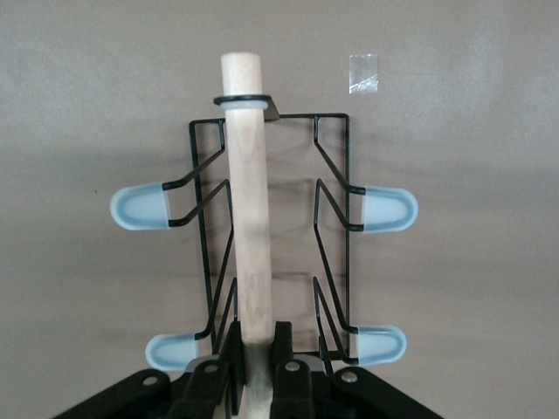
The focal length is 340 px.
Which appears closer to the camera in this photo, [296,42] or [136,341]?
[296,42]

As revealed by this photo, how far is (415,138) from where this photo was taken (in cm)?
28.4

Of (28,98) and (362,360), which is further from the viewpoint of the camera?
(28,98)

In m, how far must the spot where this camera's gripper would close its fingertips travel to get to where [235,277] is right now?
0.157

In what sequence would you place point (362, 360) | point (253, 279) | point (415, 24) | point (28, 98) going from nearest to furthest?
point (253, 279), point (362, 360), point (415, 24), point (28, 98)

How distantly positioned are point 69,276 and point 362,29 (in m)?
0.342

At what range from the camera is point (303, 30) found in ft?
0.875

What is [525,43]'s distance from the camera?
265mm

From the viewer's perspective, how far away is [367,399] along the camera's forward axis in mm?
98

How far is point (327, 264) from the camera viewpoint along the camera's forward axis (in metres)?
0.312

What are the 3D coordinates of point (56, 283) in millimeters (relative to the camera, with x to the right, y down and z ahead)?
(-218, 68, 323)

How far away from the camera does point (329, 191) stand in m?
0.296

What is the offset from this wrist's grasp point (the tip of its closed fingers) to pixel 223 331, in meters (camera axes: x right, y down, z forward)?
(-0.045, 0.048, 0.151)

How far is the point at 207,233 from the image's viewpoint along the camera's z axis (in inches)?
12.12

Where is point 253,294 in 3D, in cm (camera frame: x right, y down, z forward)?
(-1.1, 3.0, 12.5)

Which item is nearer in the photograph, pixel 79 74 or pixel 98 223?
pixel 79 74

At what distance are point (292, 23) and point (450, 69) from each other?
0.132m

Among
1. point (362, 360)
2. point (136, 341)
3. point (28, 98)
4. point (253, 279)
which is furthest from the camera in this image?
point (136, 341)

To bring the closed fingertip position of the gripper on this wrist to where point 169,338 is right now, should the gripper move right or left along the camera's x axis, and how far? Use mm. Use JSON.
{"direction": "left", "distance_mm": 44}

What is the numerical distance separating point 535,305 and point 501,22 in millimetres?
253

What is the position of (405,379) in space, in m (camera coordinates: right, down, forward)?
(0.125, 0.168, 0.339)

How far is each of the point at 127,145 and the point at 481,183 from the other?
30.9 centimetres

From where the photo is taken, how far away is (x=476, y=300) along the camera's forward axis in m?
0.317

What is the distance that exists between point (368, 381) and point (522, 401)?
0.348 meters

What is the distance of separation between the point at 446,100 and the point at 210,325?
0.881 ft

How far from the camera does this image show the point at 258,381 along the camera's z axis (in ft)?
0.438

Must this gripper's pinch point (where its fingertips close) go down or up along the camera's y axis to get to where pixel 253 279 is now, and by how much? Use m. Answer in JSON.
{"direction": "up", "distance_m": 0.038}
